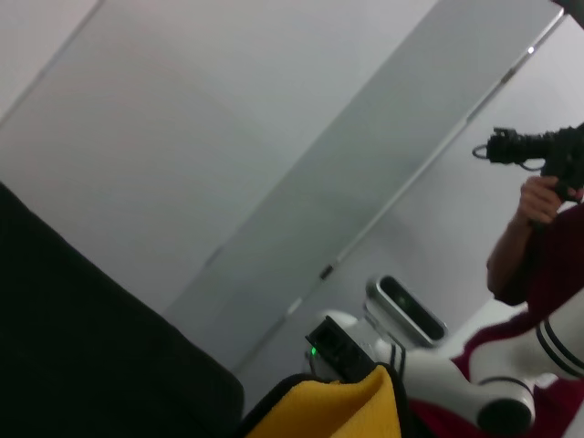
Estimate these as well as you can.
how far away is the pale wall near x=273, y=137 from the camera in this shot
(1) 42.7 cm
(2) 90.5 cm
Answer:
2
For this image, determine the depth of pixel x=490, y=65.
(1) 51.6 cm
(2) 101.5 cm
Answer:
2
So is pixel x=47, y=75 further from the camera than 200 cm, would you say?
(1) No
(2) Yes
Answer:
1
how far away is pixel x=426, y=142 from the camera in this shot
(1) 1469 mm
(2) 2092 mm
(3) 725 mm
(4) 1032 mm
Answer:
4
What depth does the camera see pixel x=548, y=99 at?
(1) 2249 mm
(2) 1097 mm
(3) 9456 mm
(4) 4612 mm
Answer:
2
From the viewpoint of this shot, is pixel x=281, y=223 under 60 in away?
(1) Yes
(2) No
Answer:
1
